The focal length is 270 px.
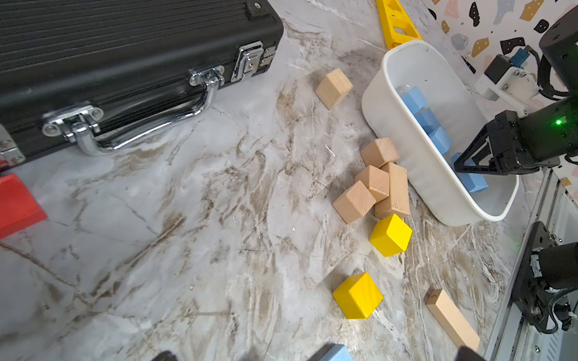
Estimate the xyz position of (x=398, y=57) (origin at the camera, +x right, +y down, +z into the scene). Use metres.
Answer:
(0.151, -0.155, 0.377)

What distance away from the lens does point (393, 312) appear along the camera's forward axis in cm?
27.8

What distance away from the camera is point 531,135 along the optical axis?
304mm

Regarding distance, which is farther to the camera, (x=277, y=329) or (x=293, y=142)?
(x=293, y=142)

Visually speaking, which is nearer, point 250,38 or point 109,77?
point 109,77

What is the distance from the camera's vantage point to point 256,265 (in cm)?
24.4

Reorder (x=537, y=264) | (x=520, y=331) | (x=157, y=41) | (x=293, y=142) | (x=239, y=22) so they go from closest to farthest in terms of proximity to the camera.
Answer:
(x=157, y=41), (x=239, y=22), (x=293, y=142), (x=520, y=331), (x=537, y=264)

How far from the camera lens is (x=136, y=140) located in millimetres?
242

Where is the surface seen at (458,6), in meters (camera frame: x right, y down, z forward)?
(0.384, -0.365, 0.616)

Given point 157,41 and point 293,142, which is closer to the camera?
point 157,41

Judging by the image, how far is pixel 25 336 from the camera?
0.175 metres

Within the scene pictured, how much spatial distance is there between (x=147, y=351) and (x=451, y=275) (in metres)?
0.342

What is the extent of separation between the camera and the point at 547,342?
14.06 inches

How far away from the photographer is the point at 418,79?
0.434 metres

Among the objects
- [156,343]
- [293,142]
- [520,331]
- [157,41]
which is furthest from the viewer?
[520,331]

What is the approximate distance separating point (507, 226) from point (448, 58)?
0.354 m

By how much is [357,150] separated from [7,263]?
0.325m

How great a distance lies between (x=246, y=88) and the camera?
0.319m

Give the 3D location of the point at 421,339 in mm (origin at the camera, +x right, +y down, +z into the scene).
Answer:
(148, 165, 278)

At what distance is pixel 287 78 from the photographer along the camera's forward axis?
35.2cm

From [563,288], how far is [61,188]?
0.622m

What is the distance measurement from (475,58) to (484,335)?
1.912 feet

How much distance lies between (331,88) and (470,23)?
50.1cm
